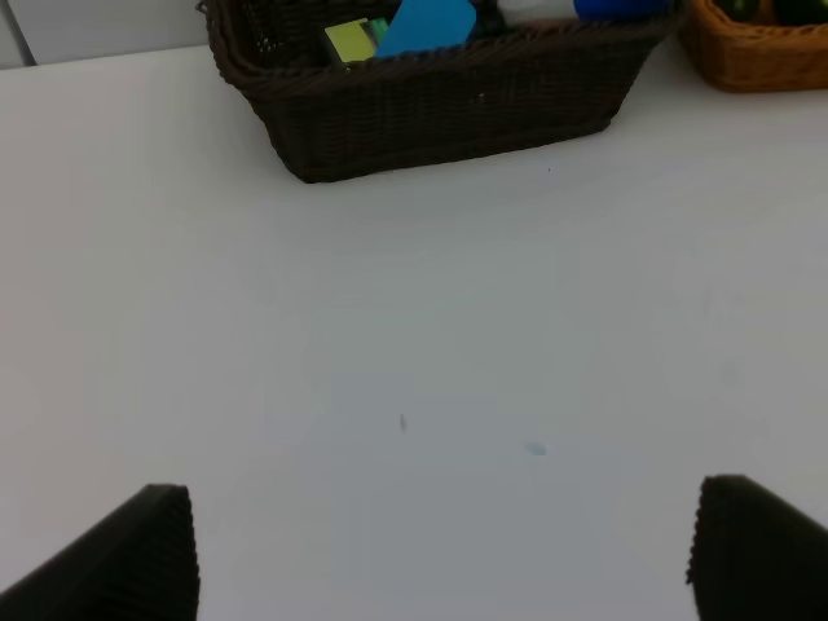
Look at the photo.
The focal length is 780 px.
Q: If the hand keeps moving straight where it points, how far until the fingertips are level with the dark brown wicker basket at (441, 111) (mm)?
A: 401
